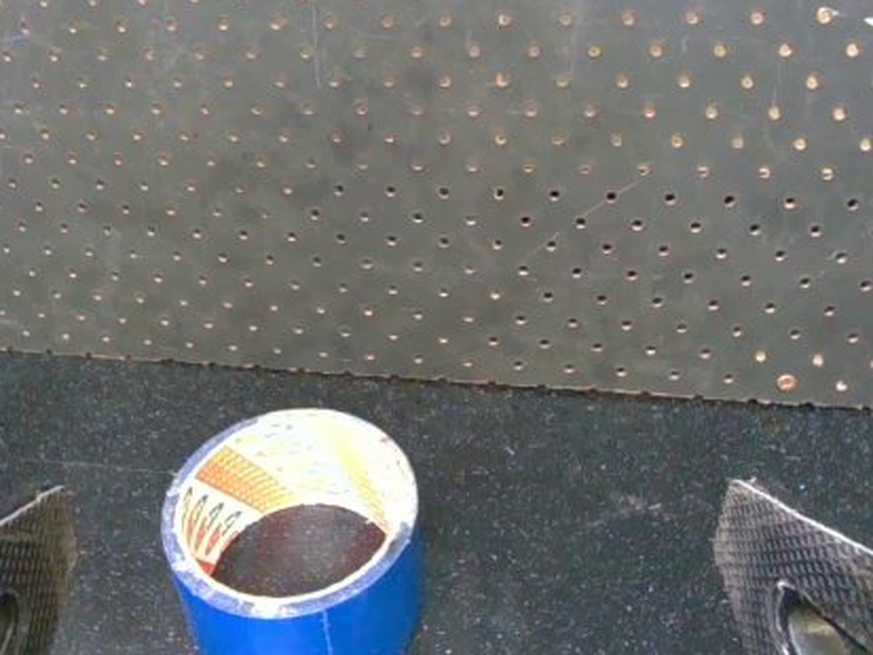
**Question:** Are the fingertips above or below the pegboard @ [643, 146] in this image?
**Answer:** below

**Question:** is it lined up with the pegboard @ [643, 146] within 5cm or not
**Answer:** no

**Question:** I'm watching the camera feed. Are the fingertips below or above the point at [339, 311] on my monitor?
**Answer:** below

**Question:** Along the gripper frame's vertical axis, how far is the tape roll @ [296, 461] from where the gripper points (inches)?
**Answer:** 4.8 down

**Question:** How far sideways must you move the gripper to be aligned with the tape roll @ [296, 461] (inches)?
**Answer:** 1.7 to the left

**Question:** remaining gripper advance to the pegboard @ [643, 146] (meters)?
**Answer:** 0.221

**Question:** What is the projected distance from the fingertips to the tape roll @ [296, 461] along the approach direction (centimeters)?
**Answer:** 13.7

